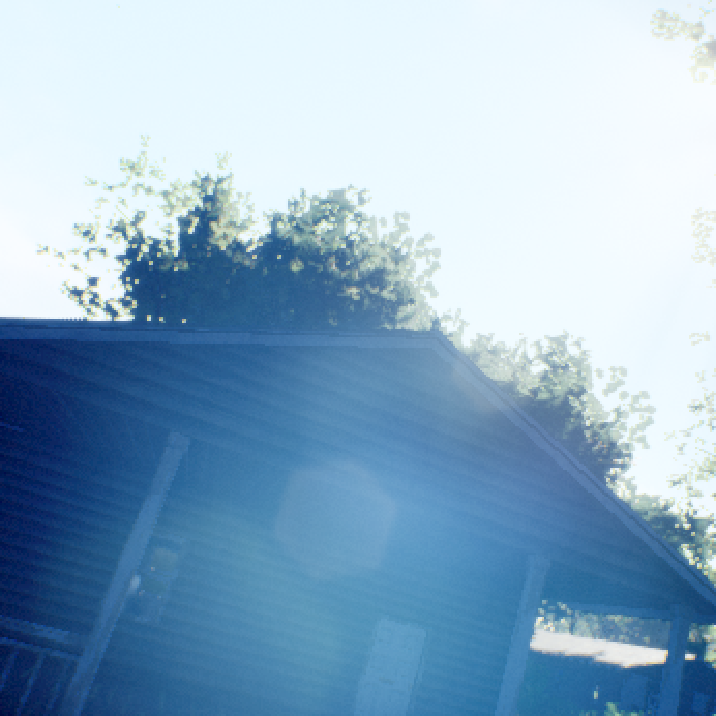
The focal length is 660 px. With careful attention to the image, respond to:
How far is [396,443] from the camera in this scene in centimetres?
867

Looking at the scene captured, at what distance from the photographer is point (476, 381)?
340 inches

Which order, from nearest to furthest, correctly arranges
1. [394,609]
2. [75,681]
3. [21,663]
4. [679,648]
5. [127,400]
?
[75,681], [127,400], [679,648], [21,663], [394,609]

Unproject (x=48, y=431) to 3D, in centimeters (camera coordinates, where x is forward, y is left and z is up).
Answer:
(1113, 489, -126)

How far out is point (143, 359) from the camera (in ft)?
27.0

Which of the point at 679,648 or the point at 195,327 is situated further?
the point at 679,648

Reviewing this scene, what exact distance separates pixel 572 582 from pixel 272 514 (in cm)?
586

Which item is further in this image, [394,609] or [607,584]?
[394,609]

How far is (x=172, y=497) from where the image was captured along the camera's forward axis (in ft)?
41.2

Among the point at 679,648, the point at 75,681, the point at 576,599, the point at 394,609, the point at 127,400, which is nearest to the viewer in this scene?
the point at 75,681

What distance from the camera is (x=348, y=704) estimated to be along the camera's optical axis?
12.1m

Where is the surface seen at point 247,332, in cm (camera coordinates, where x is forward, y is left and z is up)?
(802, 125, 25)

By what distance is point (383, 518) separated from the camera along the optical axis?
31.2ft

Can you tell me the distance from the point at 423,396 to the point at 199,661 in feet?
22.5

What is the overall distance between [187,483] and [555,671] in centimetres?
4334

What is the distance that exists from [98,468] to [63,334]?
557cm

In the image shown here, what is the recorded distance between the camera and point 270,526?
42.0 feet

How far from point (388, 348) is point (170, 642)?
23.7 ft

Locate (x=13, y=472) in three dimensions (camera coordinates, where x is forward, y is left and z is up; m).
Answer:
(12.10, 5.93, -2.09)

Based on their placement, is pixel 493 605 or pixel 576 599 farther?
pixel 493 605

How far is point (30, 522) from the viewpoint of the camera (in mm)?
11908

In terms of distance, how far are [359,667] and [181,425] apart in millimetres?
7061

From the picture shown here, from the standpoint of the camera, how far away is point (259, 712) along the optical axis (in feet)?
38.0
